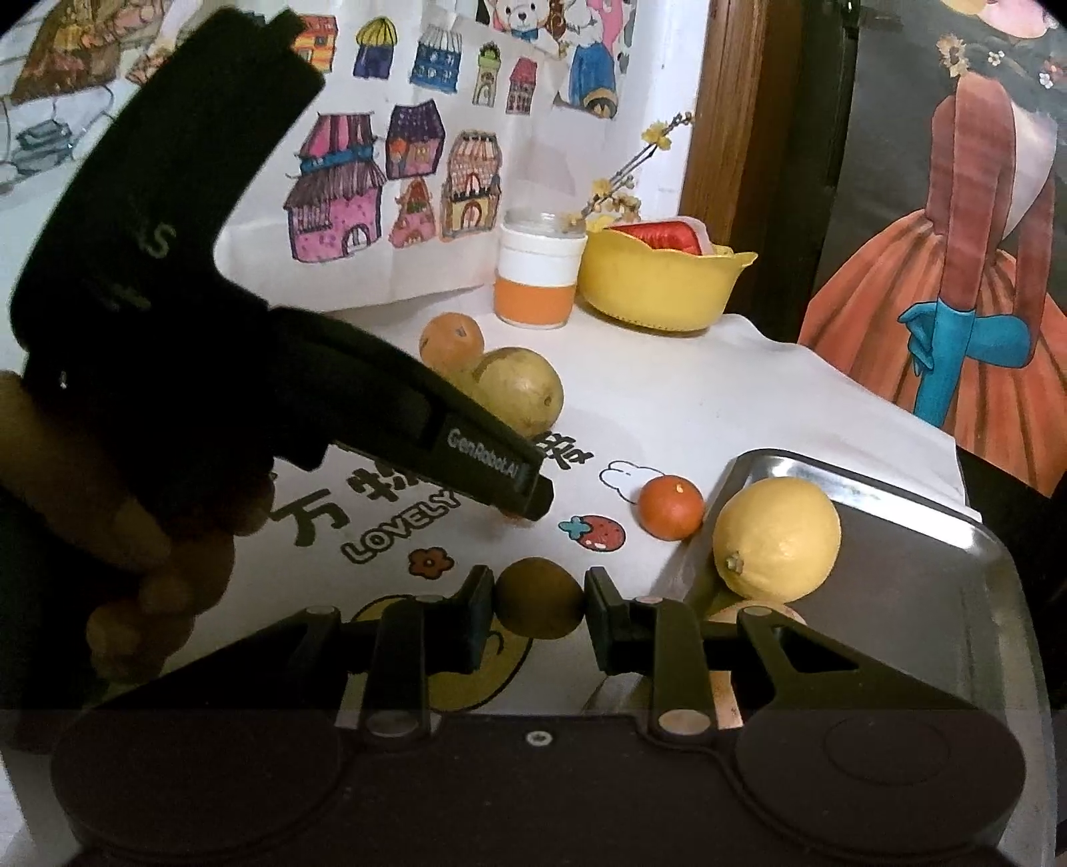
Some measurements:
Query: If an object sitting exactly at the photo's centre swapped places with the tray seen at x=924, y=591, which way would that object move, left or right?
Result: right
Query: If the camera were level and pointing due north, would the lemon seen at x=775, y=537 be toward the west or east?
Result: east
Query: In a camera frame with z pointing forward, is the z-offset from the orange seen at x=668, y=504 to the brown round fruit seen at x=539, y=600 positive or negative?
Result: negative
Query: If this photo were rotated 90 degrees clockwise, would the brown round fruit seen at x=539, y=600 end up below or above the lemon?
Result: above
